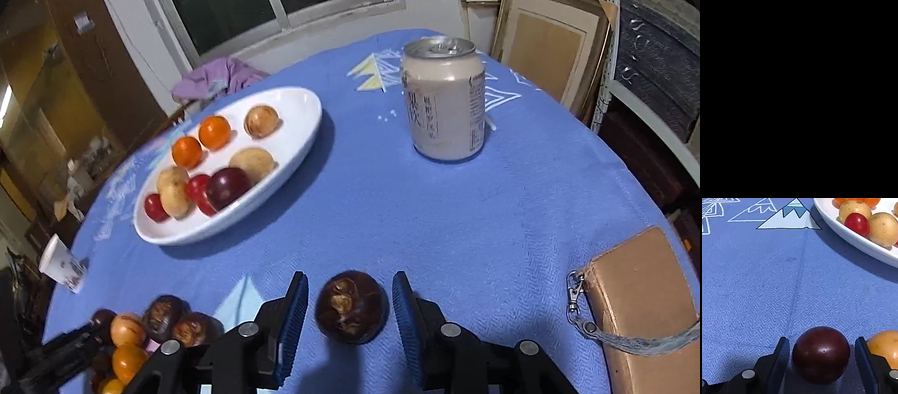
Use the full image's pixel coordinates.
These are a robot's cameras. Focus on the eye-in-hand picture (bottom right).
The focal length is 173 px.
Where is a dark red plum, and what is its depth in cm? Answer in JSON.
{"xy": [821, 355], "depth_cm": 9.9}
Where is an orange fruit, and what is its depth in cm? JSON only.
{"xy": [891, 350], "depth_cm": 10.8}
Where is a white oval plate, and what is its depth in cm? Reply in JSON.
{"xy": [894, 258], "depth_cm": 15.5}
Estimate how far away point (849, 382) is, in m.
0.121
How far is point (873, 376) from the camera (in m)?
0.077
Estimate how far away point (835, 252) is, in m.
0.200
